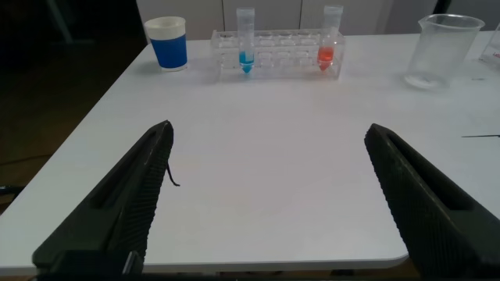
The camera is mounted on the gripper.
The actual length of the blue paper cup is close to 10.7 centimeters.
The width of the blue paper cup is 6.2 centimeters.
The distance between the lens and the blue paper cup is 46.0 centimeters.
